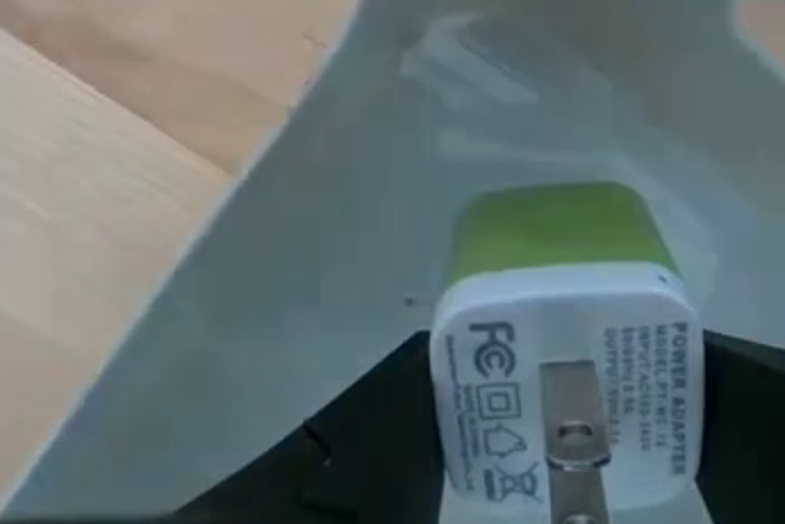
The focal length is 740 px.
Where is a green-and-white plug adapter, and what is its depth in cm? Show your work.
Location: (565, 324)
Endpoints: (433, 373), (701, 373)
Span in the image = 701 − 433 = 268 px
Physical span ≈ 3.3 cm
Depth = focal length × physical span / span in the image = 740 × 3.3 / 268 = 9.1 cm
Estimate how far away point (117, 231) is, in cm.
14.2
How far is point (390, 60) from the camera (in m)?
0.142
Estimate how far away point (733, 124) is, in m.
0.155
